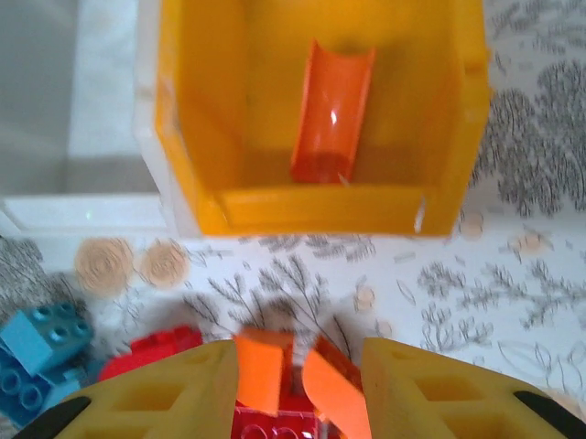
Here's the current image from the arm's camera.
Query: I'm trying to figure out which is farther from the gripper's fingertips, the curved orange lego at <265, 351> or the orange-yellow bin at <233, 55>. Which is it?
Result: the orange-yellow bin
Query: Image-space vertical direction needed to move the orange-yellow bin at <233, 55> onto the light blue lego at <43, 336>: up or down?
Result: down
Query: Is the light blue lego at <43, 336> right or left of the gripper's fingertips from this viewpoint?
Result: left
